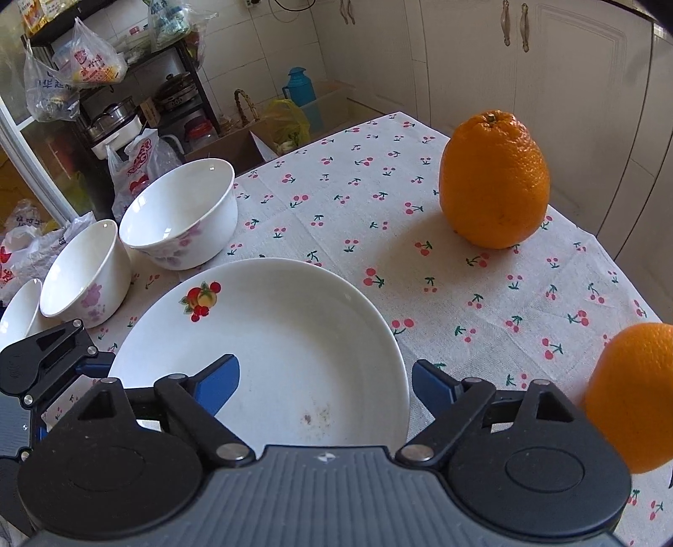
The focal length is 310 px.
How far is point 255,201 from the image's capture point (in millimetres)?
286

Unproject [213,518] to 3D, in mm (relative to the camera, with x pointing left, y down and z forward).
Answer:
(17, 34, 35)

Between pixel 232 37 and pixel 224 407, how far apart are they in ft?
5.596

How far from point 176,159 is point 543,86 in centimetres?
122.9

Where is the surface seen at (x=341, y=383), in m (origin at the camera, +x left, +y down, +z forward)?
(-0.009, 0.053, 0.170)

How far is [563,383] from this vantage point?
0.453ft

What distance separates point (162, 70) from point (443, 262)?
5.409 ft

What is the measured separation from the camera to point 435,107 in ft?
3.169

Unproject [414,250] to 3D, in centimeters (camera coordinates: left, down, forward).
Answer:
(-6.2, -2.7, 21.5)

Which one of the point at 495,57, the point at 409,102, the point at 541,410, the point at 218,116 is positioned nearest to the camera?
the point at 541,410

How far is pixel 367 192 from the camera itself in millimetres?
260

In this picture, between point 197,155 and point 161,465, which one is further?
point 197,155

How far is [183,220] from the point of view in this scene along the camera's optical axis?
28.0 cm

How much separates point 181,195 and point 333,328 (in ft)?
0.663

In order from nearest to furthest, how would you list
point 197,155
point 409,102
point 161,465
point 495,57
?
point 161,465
point 495,57
point 197,155
point 409,102

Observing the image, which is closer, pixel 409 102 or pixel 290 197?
pixel 290 197

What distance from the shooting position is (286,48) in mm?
1302

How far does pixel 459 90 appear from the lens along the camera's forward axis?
2.661 ft

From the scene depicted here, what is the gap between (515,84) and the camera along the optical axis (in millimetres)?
602

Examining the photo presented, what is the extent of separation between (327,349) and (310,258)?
0.253 ft

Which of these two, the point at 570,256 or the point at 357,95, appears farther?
the point at 357,95

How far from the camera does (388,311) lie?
19.2 centimetres

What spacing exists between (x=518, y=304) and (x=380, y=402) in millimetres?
111
